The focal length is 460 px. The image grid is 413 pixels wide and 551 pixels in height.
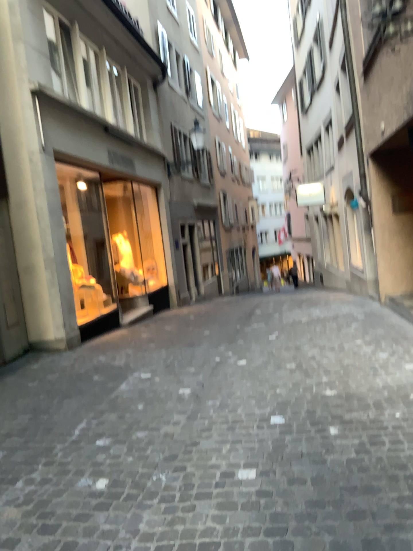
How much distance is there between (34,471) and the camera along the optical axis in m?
2.83

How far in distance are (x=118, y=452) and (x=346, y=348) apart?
2734mm

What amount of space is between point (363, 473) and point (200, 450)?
3.29 feet

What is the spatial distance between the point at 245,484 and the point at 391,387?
166 centimetres

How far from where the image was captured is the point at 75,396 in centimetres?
416

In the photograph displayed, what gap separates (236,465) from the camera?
8.73ft

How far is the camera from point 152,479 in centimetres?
262

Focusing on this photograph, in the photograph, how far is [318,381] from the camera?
3920mm

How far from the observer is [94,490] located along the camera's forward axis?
2568 mm

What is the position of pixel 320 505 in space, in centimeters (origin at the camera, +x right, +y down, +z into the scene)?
(54, 111, 217)

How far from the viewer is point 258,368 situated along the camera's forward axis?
15.0ft

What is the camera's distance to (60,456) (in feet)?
9.84

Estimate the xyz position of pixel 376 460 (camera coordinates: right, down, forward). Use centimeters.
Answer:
(92, 103, 249)

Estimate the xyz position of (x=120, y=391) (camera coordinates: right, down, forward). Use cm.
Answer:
(-78, 111, 420)

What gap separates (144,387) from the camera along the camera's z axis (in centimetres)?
429
